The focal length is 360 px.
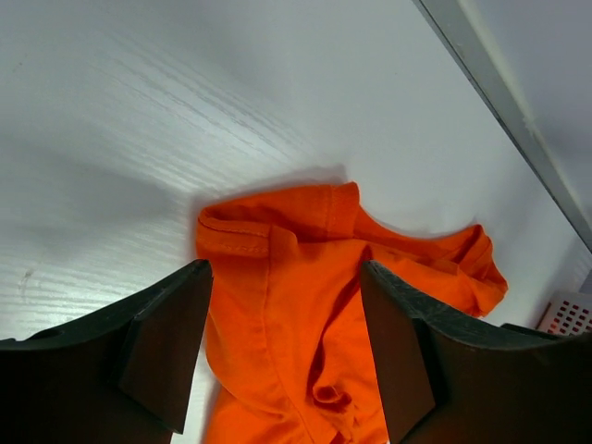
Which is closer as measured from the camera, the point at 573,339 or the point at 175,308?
the point at 573,339

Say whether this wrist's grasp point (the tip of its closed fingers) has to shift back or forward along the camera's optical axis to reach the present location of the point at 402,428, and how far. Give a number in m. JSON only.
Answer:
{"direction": "back", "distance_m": 0.058}

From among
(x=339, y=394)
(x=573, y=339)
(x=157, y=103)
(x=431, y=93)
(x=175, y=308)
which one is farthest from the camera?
(x=339, y=394)

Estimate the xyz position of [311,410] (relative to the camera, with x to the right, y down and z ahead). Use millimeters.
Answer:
(9, 130, 255)

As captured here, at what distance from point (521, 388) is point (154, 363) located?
3.15 inches

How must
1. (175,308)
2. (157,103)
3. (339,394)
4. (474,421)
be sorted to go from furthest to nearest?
(339,394) → (157,103) → (175,308) → (474,421)

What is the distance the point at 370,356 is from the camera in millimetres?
273

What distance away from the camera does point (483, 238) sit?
33.1cm

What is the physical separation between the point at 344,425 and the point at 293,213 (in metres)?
0.177

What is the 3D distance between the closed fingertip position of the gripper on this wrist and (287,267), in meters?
0.035

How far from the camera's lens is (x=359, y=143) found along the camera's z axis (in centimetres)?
20.8

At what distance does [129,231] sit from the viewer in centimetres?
14.8

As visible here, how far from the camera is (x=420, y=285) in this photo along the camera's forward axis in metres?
0.267

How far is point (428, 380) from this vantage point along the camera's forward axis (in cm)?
7.3

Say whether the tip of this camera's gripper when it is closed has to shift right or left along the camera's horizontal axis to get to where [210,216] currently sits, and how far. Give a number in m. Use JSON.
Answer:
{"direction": "left", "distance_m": 0.035}

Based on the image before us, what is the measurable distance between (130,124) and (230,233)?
6.2 cm

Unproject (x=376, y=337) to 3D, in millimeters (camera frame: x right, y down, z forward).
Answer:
(26, 37, 120)

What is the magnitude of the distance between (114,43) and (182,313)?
9.4 cm

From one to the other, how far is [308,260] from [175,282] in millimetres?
89

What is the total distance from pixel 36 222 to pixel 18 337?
0.046m

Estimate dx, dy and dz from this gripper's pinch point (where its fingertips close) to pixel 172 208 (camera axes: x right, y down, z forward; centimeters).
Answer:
(-4.8, -2.4, 0.6)

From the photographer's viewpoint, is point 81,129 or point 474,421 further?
point 81,129

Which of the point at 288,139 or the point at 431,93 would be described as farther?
the point at 431,93

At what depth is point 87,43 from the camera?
0.386 ft

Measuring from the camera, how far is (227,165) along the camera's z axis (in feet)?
0.536

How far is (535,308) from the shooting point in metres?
0.543

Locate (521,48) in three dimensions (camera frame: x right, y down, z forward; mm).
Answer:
(148, -119, 238)
